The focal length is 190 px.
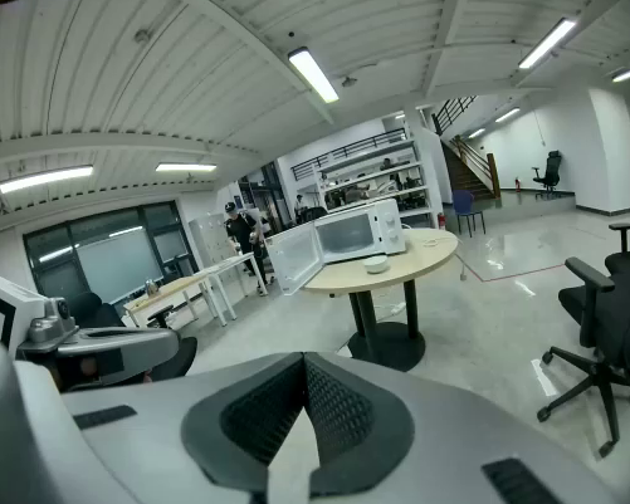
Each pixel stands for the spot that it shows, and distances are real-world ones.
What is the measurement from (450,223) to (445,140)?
9.995ft

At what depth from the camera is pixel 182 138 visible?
244.7 centimetres

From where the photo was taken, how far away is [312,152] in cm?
526.7

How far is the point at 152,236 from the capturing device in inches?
143.94

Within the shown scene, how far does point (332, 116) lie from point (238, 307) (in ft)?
13.245

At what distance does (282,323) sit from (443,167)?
5.220 m

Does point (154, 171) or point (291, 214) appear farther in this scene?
point (291, 214)

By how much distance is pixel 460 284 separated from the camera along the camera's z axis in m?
1.680

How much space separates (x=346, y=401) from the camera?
0.067 meters

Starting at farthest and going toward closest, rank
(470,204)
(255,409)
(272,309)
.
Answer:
(470,204) → (272,309) → (255,409)

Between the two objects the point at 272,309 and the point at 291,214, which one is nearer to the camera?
the point at 272,309

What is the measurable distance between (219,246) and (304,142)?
10.786ft

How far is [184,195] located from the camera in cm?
425.8

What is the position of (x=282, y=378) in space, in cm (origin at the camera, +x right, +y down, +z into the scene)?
(-1.6, 6.4, 8.4)

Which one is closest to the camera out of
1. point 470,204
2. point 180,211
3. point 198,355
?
point 198,355

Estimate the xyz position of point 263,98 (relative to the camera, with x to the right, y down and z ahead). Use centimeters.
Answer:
(-72.0, -223.4, 229.3)

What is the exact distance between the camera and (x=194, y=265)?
4.568m

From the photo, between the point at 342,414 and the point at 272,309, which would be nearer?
the point at 342,414

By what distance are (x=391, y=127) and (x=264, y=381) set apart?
6031 mm

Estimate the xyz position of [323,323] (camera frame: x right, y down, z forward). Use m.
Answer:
(0.091, 0.712, 1.821)

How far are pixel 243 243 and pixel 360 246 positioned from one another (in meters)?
2.423

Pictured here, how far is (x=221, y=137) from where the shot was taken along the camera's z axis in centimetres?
295.6

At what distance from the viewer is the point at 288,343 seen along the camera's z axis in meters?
1.647
